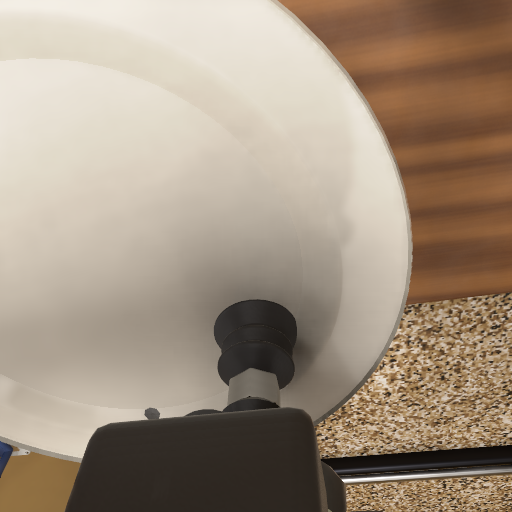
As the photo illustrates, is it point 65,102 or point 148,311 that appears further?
point 148,311

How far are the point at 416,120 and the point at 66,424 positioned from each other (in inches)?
15.25

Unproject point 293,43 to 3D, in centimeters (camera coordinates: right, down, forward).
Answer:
(0.7, -3.8, 8.6)

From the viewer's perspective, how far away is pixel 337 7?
38.0 centimetres

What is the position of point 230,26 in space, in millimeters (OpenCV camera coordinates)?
(-5, -41, 85)

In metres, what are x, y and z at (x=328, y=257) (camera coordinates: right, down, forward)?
(0.017, 0.000, 0.114)

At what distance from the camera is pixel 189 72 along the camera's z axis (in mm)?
91

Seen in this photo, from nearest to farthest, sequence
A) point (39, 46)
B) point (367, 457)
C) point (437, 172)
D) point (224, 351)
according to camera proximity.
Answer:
point (39, 46)
point (224, 351)
point (437, 172)
point (367, 457)

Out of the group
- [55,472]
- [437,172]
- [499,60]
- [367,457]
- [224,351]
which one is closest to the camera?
[224,351]

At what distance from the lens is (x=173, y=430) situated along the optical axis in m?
0.064

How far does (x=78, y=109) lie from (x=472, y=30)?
1.272ft

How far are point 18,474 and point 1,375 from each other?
8.021ft

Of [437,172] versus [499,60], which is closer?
[499,60]

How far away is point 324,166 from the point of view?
0.099m

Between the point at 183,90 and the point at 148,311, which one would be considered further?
the point at 148,311

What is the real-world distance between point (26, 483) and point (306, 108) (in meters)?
2.502

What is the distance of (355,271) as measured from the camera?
11.4 centimetres

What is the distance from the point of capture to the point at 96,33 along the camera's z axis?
0.087m

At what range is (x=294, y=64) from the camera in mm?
88

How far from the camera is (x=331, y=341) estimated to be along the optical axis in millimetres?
128

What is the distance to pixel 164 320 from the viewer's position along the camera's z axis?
13.4 centimetres

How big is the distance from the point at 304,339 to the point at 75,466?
2.366 m

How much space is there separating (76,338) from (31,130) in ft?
0.206
